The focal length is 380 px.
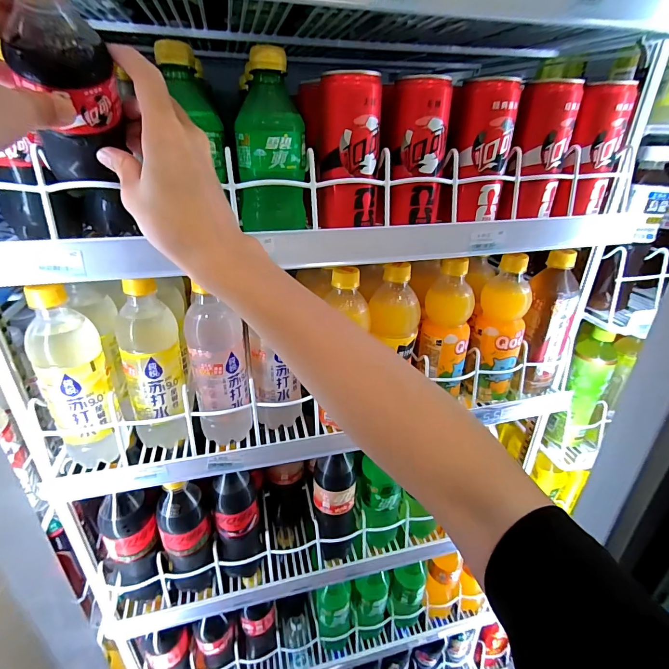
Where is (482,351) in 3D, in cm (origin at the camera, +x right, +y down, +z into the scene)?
(19.9, 2.3, 50.8)

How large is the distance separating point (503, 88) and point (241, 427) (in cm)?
46.1

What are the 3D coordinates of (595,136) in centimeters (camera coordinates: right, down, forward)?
(27.7, -21.0, 40.0)

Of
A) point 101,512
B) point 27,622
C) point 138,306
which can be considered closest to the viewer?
point 27,622

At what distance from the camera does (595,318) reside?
536 millimetres

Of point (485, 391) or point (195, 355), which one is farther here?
point (485, 391)

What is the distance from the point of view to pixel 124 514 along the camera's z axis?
0.462 metres

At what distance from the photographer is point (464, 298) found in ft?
1.515

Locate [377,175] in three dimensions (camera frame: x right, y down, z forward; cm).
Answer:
(4.2, -15.6, 36.9)

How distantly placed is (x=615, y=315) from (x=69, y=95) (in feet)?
2.139

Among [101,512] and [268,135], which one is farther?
[101,512]

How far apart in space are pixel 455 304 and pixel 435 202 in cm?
13.2

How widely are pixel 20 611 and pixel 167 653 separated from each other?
0.443 m

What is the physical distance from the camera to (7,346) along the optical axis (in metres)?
0.377

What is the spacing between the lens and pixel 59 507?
0.476m

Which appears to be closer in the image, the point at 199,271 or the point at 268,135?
the point at 199,271

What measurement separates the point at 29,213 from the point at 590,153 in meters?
0.566

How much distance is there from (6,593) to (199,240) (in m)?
0.290

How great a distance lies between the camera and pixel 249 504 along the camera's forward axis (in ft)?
1.679

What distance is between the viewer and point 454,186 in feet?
1.259

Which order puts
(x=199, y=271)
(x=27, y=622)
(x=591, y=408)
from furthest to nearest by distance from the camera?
1. (x=591, y=408)
2. (x=27, y=622)
3. (x=199, y=271)

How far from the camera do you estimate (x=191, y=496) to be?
0.477 meters

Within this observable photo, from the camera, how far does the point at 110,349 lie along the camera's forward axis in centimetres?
43.6
